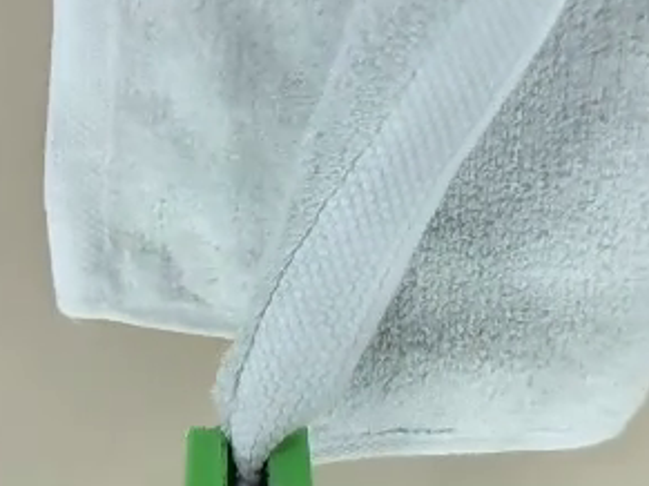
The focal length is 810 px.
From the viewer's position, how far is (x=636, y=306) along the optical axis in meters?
0.22

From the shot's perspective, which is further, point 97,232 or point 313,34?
point 97,232

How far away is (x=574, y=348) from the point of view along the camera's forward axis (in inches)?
8.99

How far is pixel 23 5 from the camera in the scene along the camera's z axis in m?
0.21

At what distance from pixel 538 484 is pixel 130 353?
5.51 inches

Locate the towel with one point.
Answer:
[431, 47]

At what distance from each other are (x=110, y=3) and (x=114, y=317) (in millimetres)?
95

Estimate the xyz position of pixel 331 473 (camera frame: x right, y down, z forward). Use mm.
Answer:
(3, 76, 259)

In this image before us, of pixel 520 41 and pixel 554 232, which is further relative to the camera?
pixel 554 232

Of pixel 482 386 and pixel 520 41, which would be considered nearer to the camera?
pixel 520 41

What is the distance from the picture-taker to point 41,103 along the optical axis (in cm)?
21.7

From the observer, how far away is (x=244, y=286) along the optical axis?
0.23 metres

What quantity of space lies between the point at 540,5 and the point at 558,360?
103mm

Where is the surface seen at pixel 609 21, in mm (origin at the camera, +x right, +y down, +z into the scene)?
(72, -55, 189)

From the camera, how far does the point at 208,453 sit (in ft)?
0.45

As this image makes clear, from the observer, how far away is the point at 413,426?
23.3 cm

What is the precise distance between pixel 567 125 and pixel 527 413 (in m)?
0.09

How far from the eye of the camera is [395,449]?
237 millimetres
